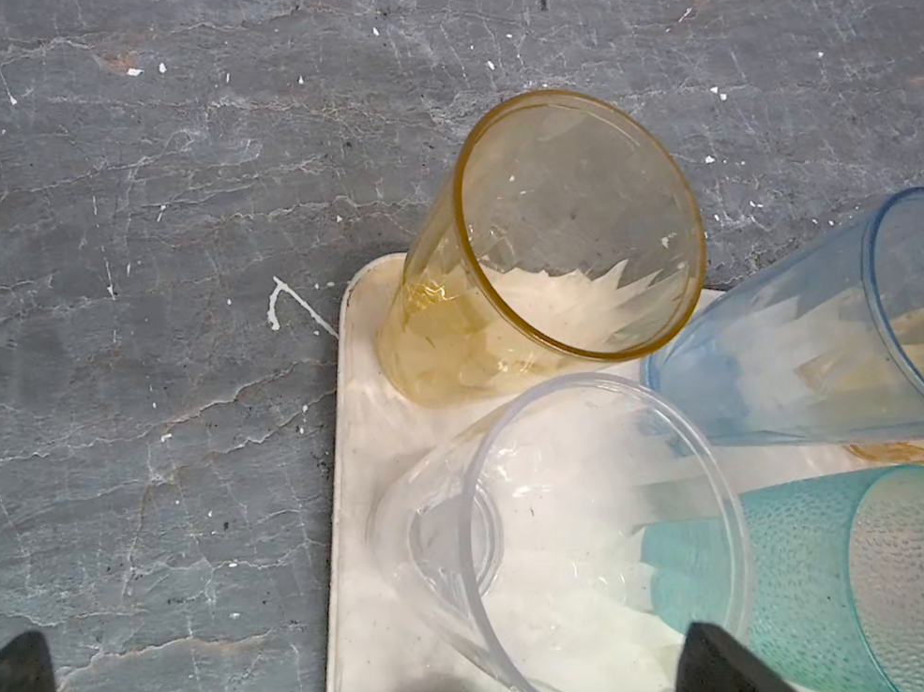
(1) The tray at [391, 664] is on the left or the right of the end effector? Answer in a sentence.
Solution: It's right for the tray at [391, 664].
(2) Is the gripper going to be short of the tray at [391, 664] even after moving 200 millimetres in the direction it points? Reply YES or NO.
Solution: NO
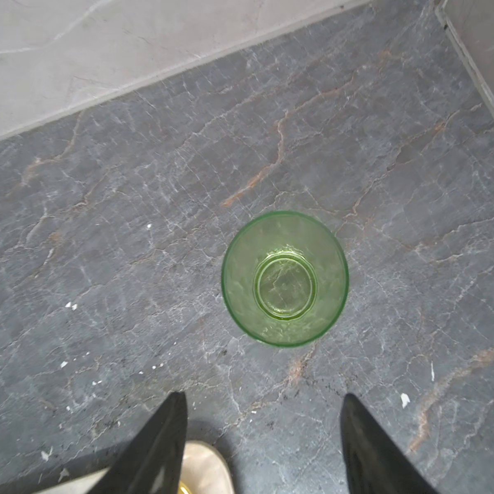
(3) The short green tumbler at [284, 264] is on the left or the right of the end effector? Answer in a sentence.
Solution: It's right for the short green tumbler at [284, 264].
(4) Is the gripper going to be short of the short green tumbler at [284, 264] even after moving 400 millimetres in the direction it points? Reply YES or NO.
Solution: NO
